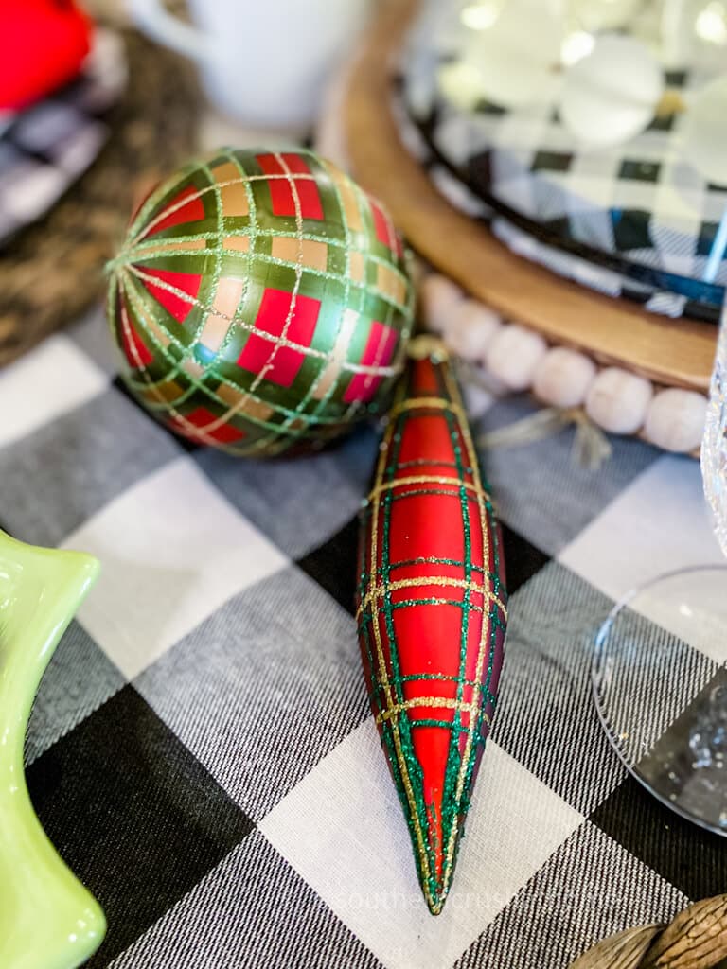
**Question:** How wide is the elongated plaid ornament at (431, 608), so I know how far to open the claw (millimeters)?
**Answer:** Roughly 38 millimeters.

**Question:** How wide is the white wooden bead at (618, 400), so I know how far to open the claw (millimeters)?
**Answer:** Roughly 21 millimeters.

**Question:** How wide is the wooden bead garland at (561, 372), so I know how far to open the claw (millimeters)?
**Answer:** Roughly 17 millimeters.

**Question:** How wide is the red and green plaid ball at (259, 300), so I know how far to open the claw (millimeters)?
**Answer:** Roughly 82 millimeters.

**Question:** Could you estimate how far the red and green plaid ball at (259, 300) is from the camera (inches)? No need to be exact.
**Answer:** Roughly 14 inches.

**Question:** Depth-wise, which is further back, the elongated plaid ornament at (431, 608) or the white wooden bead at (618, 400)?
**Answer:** The white wooden bead.

